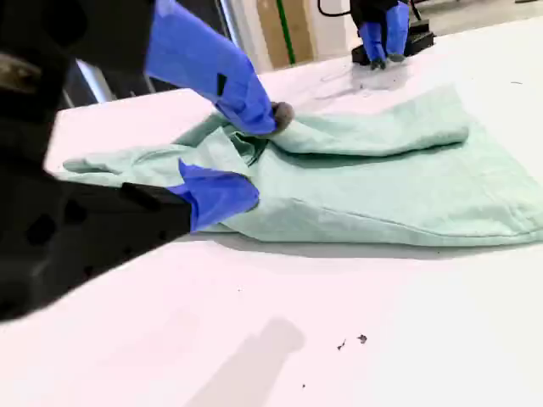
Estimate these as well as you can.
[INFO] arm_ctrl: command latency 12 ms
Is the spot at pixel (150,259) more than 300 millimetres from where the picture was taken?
no

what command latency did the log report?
12 ms

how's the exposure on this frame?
Very bright, table nearly washed out

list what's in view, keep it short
Green cloth, white table, two grippers with blue-wrapped fingers

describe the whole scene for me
A black gripper with blue-wrapped fingers is at a rumpled pale green cloth on a white table. Another gripper with blue tips is at the top right, and there are a few small dark specks on the table near the front.

